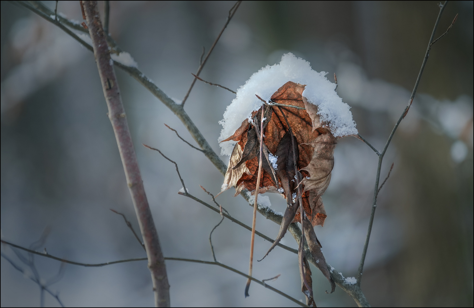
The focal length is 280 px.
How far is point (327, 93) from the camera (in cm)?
16.5
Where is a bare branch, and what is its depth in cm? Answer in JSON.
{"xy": [171, 161], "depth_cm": 19.9}
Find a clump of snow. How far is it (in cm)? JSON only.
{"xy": [272, 83], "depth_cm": 17.5}
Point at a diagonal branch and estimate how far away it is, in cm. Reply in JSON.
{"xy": [214, 84], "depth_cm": 19.5}
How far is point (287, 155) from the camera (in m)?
0.174
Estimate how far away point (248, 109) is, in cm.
17.5
